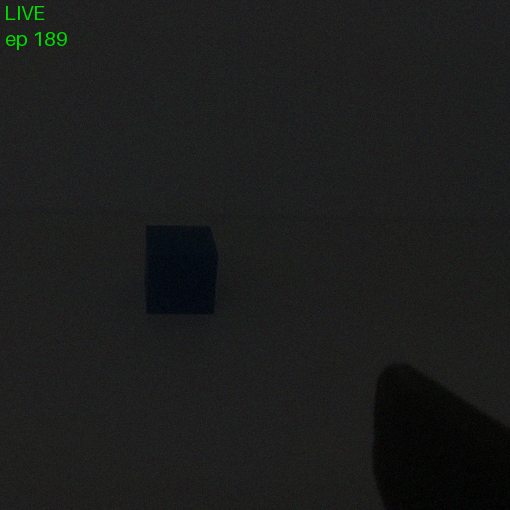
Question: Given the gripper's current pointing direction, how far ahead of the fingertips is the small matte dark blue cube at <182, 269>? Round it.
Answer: 33 centimeters forward.

